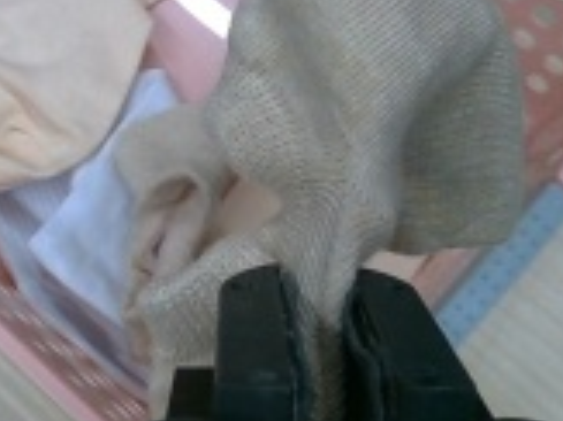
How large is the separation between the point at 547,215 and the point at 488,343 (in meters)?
0.090

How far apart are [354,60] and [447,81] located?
0.046 ft

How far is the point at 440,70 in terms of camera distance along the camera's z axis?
0.318ft

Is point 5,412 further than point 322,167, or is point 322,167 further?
point 5,412

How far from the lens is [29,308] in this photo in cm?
25.8

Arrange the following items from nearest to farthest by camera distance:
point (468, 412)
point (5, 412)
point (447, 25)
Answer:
point (468, 412)
point (447, 25)
point (5, 412)

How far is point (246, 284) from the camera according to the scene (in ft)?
0.344

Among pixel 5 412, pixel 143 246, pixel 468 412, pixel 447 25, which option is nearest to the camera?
pixel 468 412

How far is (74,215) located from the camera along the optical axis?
0.263m

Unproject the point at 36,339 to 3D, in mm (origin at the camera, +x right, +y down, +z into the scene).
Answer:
(-76, 40, 227)

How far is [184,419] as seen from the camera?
2.93 inches

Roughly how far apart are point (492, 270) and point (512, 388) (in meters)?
0.097

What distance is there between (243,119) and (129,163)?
0.543ft

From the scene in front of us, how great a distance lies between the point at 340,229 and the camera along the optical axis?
0.095 metres

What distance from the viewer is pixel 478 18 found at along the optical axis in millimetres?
99

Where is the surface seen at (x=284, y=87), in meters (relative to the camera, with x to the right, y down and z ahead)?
(0.000, -0.017, 0.106)

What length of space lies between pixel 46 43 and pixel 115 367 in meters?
0.128

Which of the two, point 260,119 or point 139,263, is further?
point 139,263

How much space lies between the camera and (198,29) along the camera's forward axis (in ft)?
1.053

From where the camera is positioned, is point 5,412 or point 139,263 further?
point 5,412

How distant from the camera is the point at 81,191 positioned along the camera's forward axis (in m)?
0.267

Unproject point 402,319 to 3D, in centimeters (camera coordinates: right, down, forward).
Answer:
(1.5, 1.3, 9.1)
